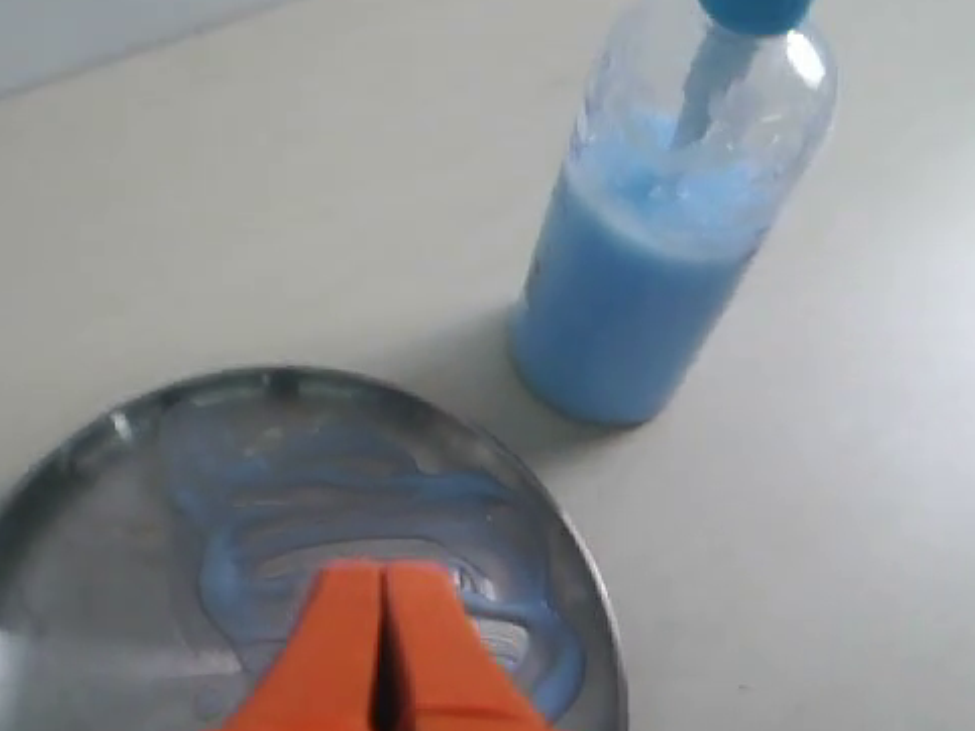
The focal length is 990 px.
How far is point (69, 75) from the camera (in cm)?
56.7
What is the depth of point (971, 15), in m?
0.671
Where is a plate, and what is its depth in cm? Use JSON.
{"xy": [130, 598], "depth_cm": 40.5}
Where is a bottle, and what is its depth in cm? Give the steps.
Location: (703, 118)
Edge pixels: (577, 119), (774, 217)
Apparent span = √((774 − 577)² + (217 − 119)²) = 220 px
True span ≈ 7.7 cm
Depth = focal length × true span ÷ apparent span = 990 × 7.7 ÷ 220 = 34.6 cm
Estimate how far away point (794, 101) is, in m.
0.323
